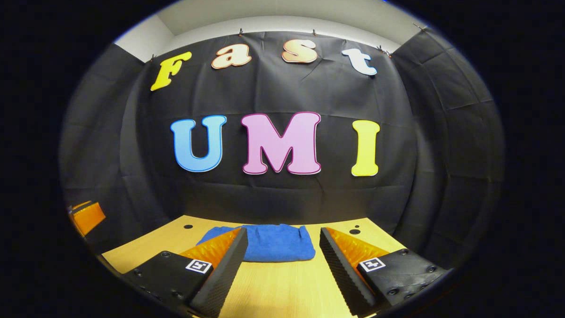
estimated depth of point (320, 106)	66 cm
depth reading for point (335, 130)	67 cm
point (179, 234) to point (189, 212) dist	24 cm
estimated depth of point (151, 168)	67 cm
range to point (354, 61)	65 cm
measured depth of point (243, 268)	35 cm
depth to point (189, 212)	72 cm
